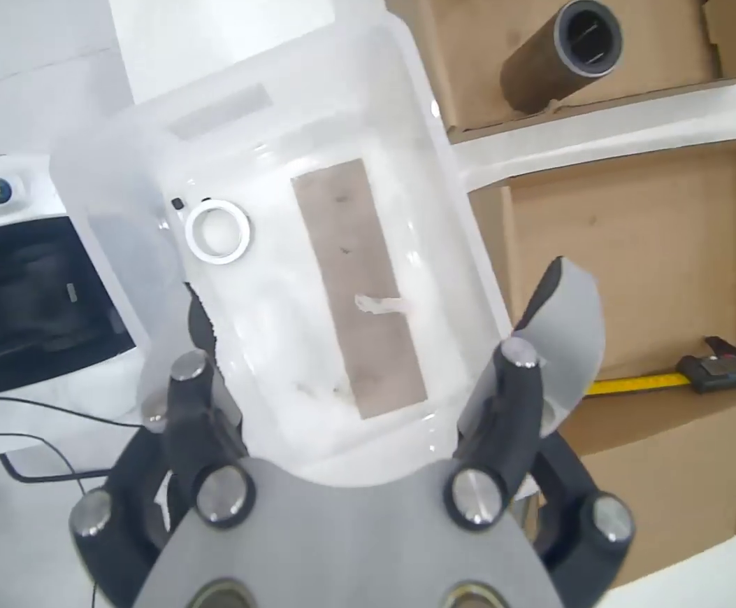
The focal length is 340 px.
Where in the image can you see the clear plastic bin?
(112, 145)

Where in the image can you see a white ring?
[219, 231]

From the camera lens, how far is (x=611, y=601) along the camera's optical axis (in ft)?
1.314

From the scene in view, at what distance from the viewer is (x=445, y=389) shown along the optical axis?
30.9 centimetres

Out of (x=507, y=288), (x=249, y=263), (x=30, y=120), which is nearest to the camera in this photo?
(x=507, y=288)

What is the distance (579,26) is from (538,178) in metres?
0.098

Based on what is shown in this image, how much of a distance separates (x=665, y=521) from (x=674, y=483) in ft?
0.273

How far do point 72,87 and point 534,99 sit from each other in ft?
3.783

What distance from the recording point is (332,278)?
0.274 metres

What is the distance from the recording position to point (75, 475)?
0.982 meters

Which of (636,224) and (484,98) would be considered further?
(636,224)

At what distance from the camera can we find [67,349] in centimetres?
69.3

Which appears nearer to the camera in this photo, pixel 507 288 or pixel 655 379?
pixel 507 288

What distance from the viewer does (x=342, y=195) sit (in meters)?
0.260

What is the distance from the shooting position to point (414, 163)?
0.856 feet

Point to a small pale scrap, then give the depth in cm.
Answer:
(381, 304), 28.3 cm

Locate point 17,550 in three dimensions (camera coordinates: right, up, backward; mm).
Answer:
(-1160, -830, -1015)

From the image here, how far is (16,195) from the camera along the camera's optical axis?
0.539 m

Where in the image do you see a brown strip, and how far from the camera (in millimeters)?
[358, 284], 277 millimeters

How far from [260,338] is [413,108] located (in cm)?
20.5

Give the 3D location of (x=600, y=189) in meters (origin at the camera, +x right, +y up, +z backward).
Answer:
(0.203, 0.098, -0.283)
